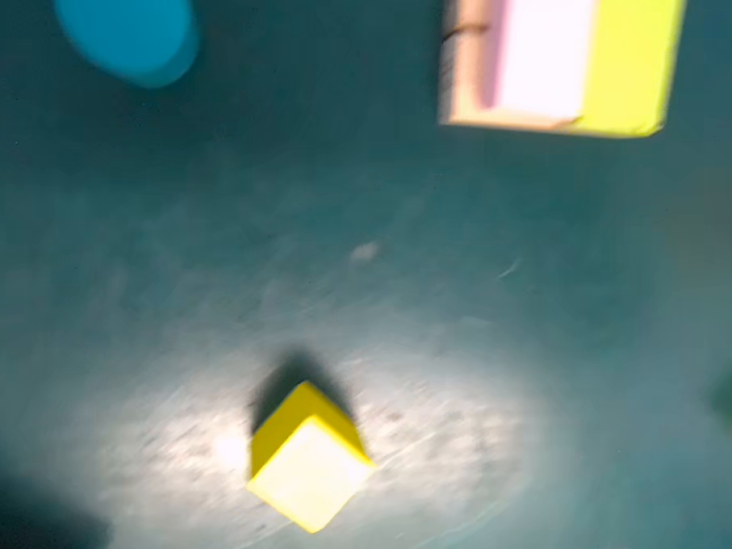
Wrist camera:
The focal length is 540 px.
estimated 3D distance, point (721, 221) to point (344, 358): 6.8 in
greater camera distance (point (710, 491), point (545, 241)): point (710, 491)
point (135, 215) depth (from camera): 7.2 in
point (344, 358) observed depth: 8.1 in
